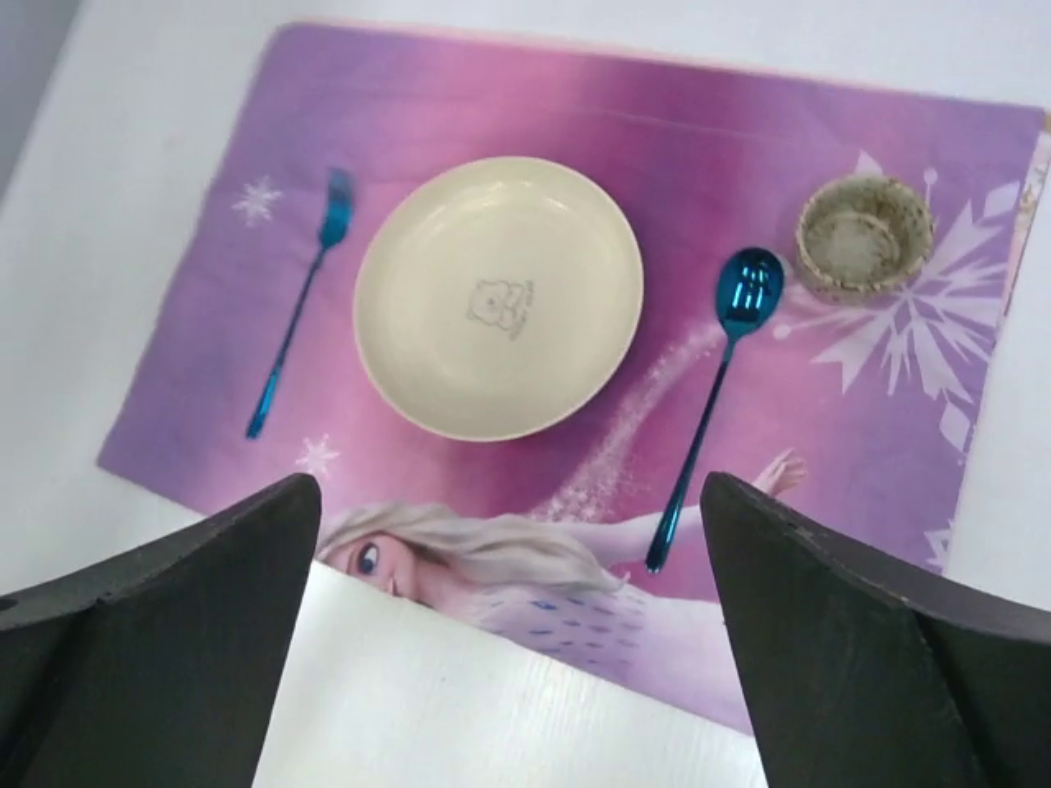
For a 300mm opening, is the cream bear-print plate narrow enough? Write 1 for yes and 0 for no.

1

Need depth of the blue fork at (340, 209) from the camera. No need to be exact.

504mm

Let me know the depth of the blue spoon at (749, 286). No need to be exact.

393mm

